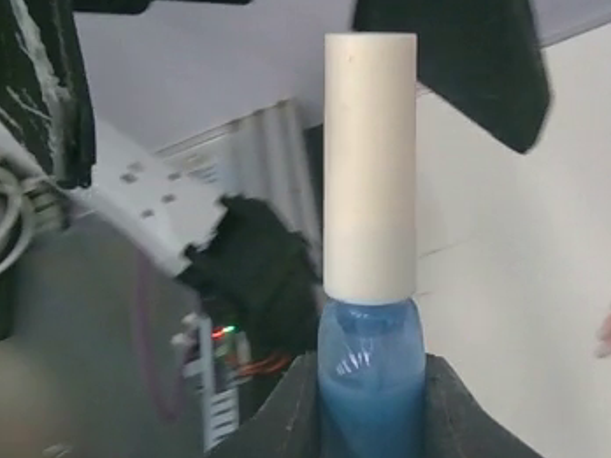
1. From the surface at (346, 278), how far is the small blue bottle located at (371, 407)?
2.5 cm
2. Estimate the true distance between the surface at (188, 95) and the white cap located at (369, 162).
72.7 cm
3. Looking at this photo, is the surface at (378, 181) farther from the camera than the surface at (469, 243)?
no
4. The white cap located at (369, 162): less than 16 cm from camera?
yes
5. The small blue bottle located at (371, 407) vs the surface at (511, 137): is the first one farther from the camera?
no
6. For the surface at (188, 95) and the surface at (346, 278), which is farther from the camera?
the surface at (188, 95)
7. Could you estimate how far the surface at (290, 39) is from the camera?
76.8 cm
